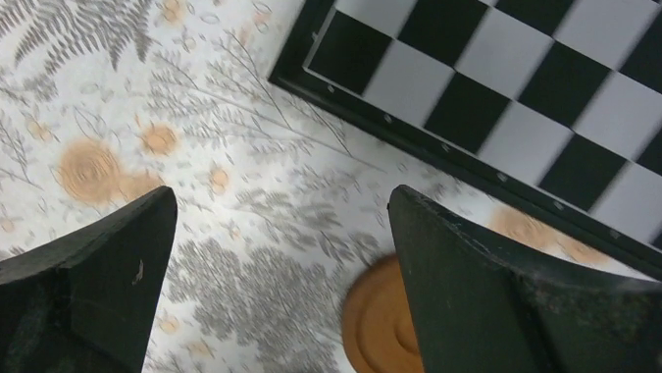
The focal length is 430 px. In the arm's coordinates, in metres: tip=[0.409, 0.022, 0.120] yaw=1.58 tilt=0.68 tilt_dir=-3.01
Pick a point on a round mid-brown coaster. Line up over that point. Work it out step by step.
Round mid-brown coaster: pixel (380, 338)
Where the gripper would land: (303, 134)
Offset right in the image ≈ 0.051 m
Offset up in the image ≈ -0.133 m
Image right, in the arm's axes = (cos(yaw), sin(yaw)) = (cos(1.58), sin(1.58)) = (-0.009, 1.000)
Image up, in the arm's axes = (-sin(yaw), cos(yaw)) = (-1.000, -0.009)
Move = offset right × image right + offset up × image up = 0.051 × (-0.009, 1.000) + (-0.133) × (-1.000, -0.009) = (0.133, 0.052) m
Target = tip + move = (0.409, 0.022) + (0.133, 0.052) = (0.542, 0.074) m
Length of the move = √(0.133² + 0.052²) = 0.143 m
Lined up before the move (within 0.02 m)? 0.143 ≥ 0.02, so no
